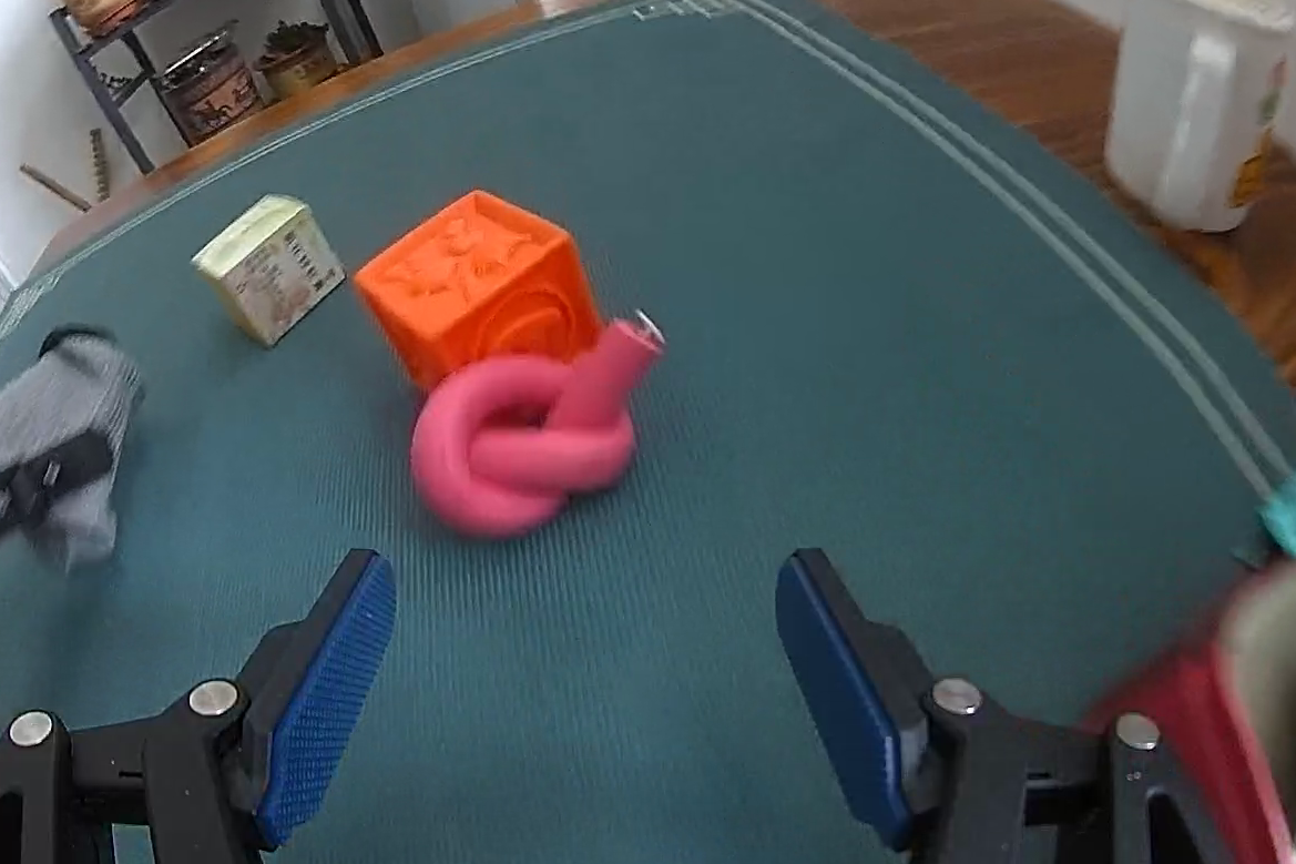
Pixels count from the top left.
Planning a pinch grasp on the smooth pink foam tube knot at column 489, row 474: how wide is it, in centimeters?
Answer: 4.2 cm.
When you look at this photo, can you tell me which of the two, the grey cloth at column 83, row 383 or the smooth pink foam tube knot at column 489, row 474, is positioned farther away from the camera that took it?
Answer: The grey cloth.
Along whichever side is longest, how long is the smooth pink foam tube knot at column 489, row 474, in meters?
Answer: 0.060 m.
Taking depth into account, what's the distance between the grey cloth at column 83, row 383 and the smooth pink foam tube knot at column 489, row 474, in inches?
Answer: 7.2 in.
